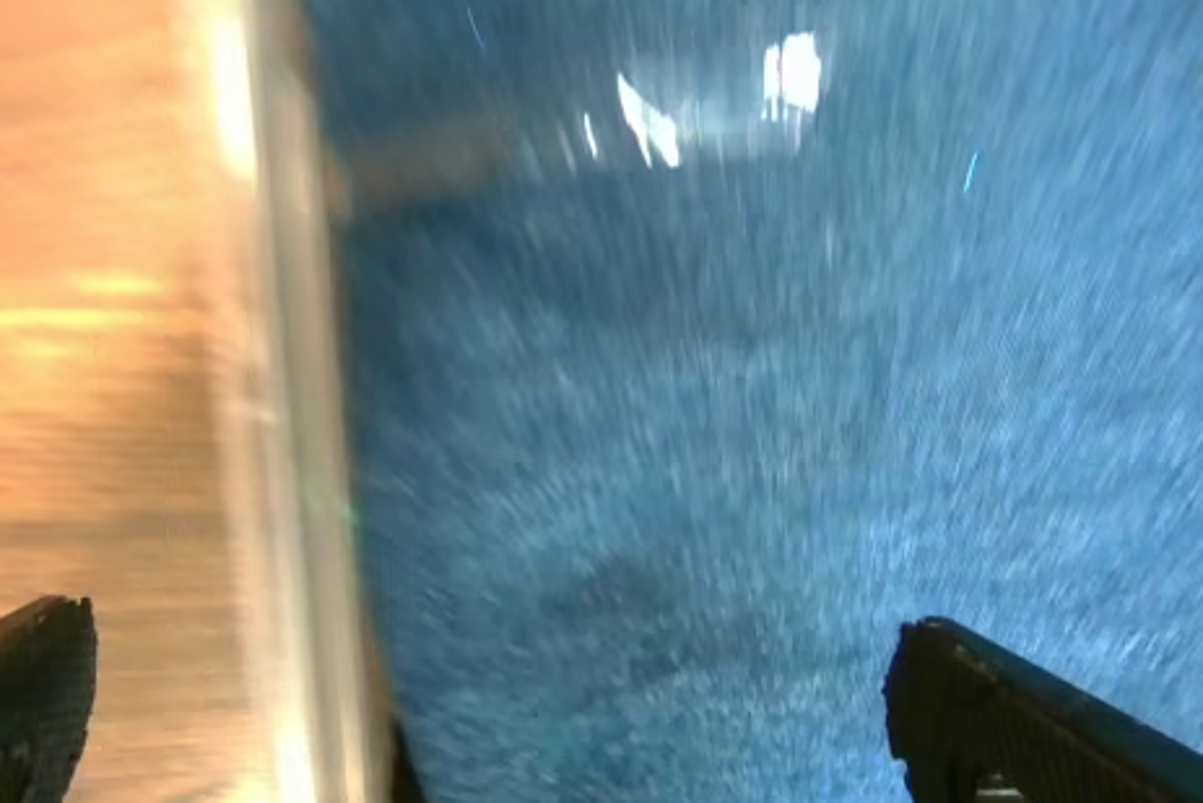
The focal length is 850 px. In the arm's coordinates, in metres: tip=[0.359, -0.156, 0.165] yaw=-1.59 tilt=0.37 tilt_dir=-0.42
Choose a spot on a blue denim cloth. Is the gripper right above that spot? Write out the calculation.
Blue denim cloth: at (788, 401)
Going straight down, the gripper lands at: (414, 390)
Offset right in the image ≈ 0.121 m
Offset up in the image ≈ -0.003 m
Image right, in the arm's axes = (cos(yaw), sin(yaw)) = (cos(-1.59), sin(-1.59)) = (-0.019, -1.000)
Image up, in the arm's axes = (-sin(yaw), cos(yaw)) = (1.000, -0.019)
Move = offset right · image right + offset up · image up = 0.121 · (-0.019, -1.000) + (-0.003) · (1.000, -0.019) = (-0.005, -0.121) m
Goal = tip + move = (0.359, -0.156) + (-0.005, -0.121) = (0.354, -0.277) m
Length of the move = √((-0.005)² + (-0.121)²) = 0.121 m
Lined up (within 0.02 m)? 0.121 ≥ 0.02, so no
